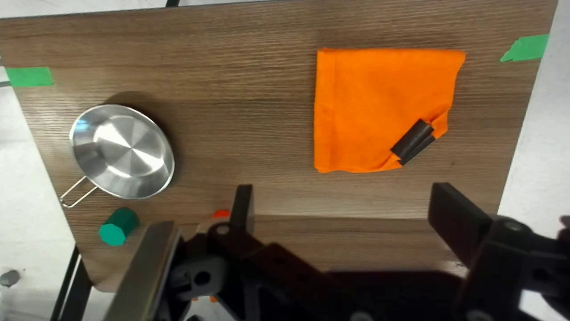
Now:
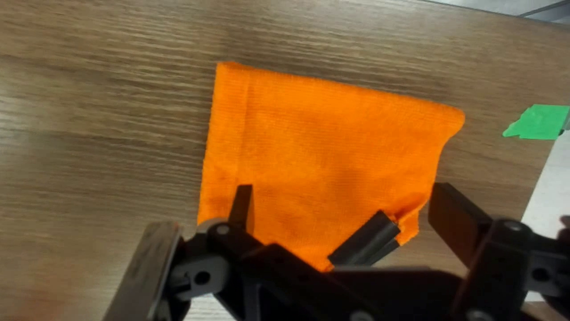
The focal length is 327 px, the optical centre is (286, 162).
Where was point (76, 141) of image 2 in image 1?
[248, 104]
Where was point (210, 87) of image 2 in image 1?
[313, 63]
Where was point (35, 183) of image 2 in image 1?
[230, 128]
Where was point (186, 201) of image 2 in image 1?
[305, 128]
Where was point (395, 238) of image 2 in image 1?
[431, 134]
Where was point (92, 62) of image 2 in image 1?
[253, 61]
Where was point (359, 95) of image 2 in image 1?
[397, 53]
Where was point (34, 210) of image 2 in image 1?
[230, 143]
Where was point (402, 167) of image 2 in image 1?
[429, 91]
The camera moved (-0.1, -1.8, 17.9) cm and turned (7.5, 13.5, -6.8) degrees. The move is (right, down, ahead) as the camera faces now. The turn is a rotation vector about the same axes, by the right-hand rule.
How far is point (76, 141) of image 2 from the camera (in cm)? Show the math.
In image 1: (248, 104)
Lens distortion: small
Corrected for the turn = (248, 104) rotated by (-7.5, -13.5, 6.8) degrees = (173, 137)
Shift in x = 173 − 76 = 97 px
Pixels from centre = 173 − 286 = -113 px
Depth = (focal length × move right − pixels from centre × move ahead) ÷ shift = (327 × (-0.1) − (-113) × 17.9) ÷ 97 = (-32.7 − (-2022.7)) ÷ 97 = 1990 ÷ 97 = 20.5 cm
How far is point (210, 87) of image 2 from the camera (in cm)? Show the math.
In image 1: (313, 63)
Lens distortion: small
Corrected for the turn = (313, 63) rotated by (-7.5, -13.5, 6.8) degrees = (245, 107)
Shift in x = 245 − 210 = 35 px
Pixels from centre = 245 − 286 = -41 px
Depth = (focal length × move right − pixels from centre × move ahead) ÷ shift = (327 × (-0.1) − (-41) × 17.9) ÷ 35 = (-32.7 − (-733.9)) ÷ 35 = 701.2 ÷ 35 = 20.0 cm
